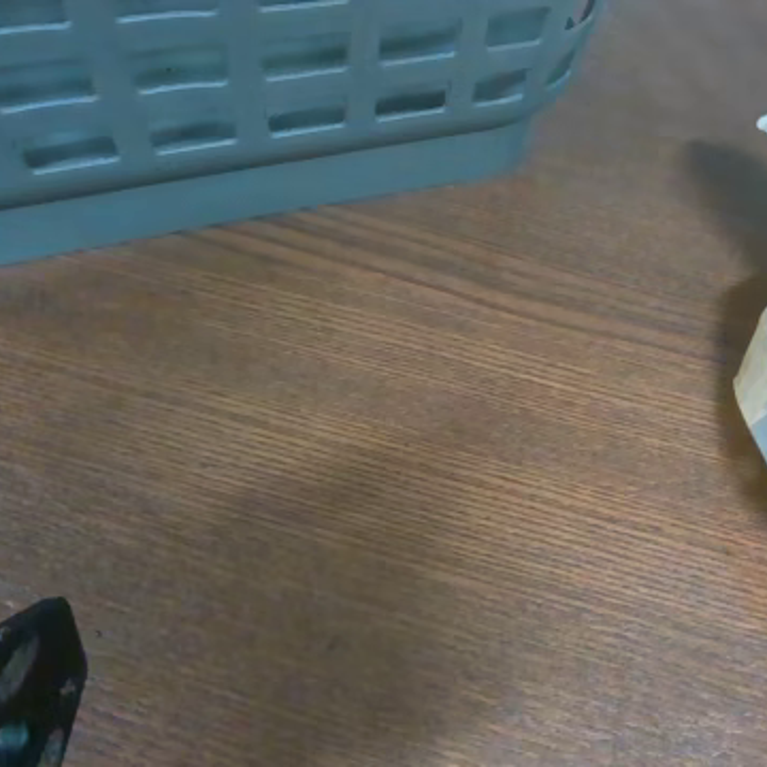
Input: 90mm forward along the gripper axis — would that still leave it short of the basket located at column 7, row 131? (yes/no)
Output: Yes.
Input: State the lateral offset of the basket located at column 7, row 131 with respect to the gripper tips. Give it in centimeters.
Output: Left: 13.0cm.
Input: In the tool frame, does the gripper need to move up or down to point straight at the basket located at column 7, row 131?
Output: Up.
